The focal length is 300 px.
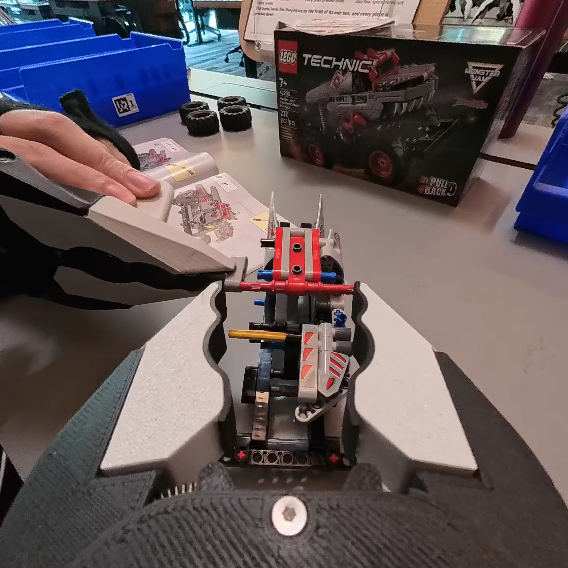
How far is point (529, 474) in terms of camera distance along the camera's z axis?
55mm

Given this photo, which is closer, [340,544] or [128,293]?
[340,544]

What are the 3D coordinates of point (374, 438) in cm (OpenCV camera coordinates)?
(2.1, 3.5, 6.4)

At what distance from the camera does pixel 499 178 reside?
1.281 ft

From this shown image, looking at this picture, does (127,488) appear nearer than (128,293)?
Yes

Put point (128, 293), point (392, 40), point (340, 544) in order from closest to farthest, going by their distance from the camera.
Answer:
point (340, 544) < point (128, 293) < point (392, 40)

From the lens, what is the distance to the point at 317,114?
1.291ft

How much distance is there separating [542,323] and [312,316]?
19.4 centimetres

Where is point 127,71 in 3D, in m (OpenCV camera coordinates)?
(-0.271, -0.362, 0.553)

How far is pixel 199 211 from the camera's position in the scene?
359 mm

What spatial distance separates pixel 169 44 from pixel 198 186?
429 millimetres

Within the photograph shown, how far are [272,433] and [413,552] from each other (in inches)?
5.57

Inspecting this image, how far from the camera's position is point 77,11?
3011mm

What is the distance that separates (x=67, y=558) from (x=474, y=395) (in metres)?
0.090

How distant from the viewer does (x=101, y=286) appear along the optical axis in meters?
0.163

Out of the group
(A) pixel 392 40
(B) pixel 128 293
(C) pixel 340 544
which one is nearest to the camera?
(C) pixel 340 544

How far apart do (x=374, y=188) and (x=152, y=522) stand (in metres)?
0.400

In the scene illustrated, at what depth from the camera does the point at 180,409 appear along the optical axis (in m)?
0.070

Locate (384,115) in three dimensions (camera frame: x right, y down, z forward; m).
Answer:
(0.111, -0.183, 0.344)

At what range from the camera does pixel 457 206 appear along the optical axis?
1.147 feet

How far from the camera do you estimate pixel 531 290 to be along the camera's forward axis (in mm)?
252

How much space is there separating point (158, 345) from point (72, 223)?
0.265 feet

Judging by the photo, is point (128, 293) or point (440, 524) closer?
point (440, 524)
